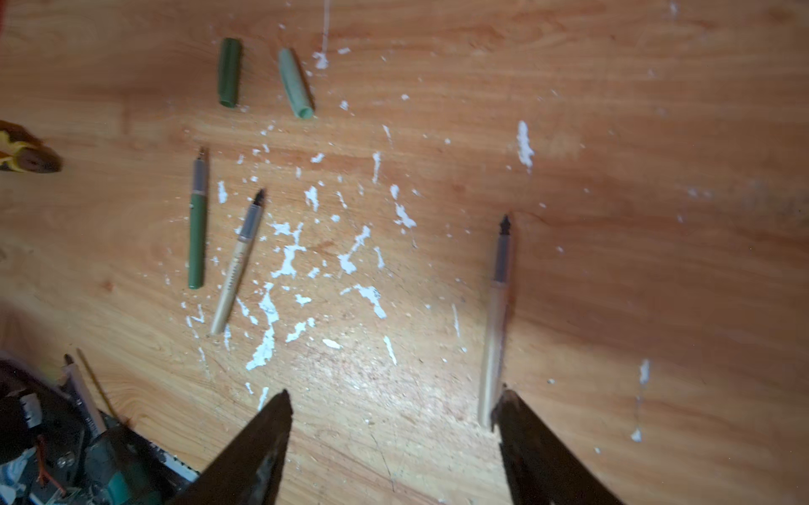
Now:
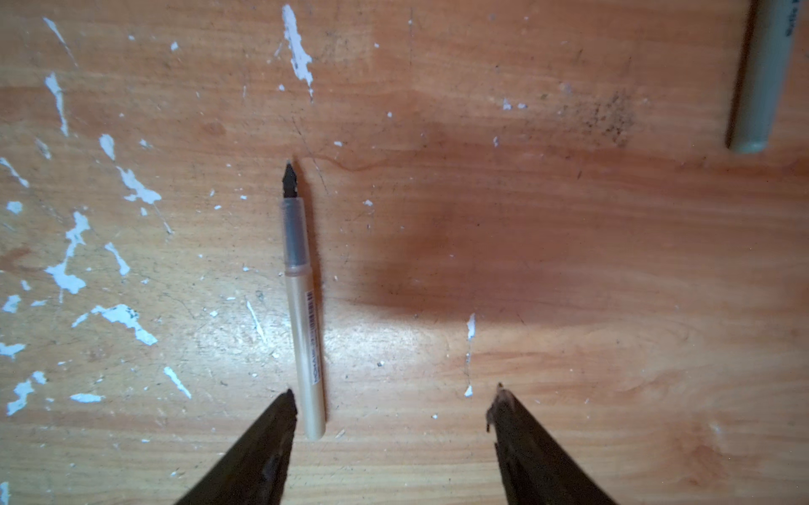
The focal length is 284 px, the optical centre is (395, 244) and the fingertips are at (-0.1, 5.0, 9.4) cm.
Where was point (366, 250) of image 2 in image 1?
[552, 284]
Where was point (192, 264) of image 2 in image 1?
[422, 269]
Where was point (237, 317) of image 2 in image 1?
[442, 313]
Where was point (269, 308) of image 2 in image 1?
[467, 312]
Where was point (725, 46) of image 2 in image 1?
out of view
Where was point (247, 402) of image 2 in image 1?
[433, 381]
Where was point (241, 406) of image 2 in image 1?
[428, 382]
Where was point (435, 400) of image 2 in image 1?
[598, 433]
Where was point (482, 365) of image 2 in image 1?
[653, 413]
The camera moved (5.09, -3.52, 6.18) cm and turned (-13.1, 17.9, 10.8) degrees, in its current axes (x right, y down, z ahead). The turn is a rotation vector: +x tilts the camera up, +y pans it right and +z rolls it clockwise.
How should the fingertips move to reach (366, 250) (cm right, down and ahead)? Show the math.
In image 1: (552, 284)
Lens distortion: small
With the camera's turn undone = (552, 284) rotated by (13.1, -17.9, -10.8) degrees = (449, 199)
Disparity in x = 449 - 366 = 83 px
Pixels from centre = 449 - 395 = 54 px
Depth = (focal length × move right - pixels from centre × move ahead) / disparity = (284 × 5.09 - 54 × 6.18) / 83 = (1445.56 - 333.72) / 83 = 1111.84 / 83 = 13.4 cm
Right of the camera = (x - centre x) × depth / focal length = (366 - 395) × 13.4 / 284 = -1.4 cm
Down from the camera = (y - centre y) × depth / focal length = (250 - 244) × 13.4 / 284 = 0.3 cm
From the fingertips = (right, down, depth) - fingertips = (-1.4, 0.3, 13.4) - (-0.1, 5.0, 9.4) = (-1.3, -4.7, 4.0) cm
If I closed now, would that point be between the fingertips? no
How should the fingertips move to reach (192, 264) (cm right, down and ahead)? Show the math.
In image 1: (422, 269)
Lens distortion: small
With the camera's turn undone = (422, 269) rotated by (13.1, -17.9, -10.8) degrees = (330, 206)
Disparity in x = 330 - 192 = 138 px
Pixels from centre = 330 - 395 = -65 px
Depth = (focal length × move right - pixels from centre × move ahead) / disparity = (284 × 5.09 - (-65) × 6.18) / 138 = (1445.56 - (-401.7)) / 138 = 1847.26 / 138 = 13.4 cm
Right of the camera = (x - centre x) × depth / focal length = (192 - 395) × 13.4 / 284 = -9.6 cm
Down from the camera = (y - centre y) × depth / focal length = (264 - 244) × 13.4 / 284 = 0.9 cm
From the fingertips = (right, down, depth) - fingertips = (-9.6, 0.9, 13.4) - (-0.1, 5.0, 9.4) = (-9.5, -4.1, 4.0) cm
If I closed now, would that point be between the fingertips? no
